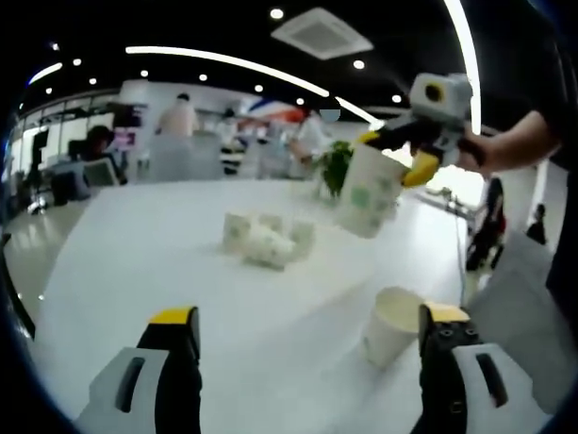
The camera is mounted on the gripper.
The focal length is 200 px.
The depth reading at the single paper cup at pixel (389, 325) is 0.15 m.
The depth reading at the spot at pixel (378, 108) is 4.35 m.
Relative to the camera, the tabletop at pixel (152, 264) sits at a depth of 0.30 m.
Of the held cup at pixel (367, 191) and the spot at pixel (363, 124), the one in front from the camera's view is the held cup at pixel (367, 191).
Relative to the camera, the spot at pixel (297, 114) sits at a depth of 5.42 m.
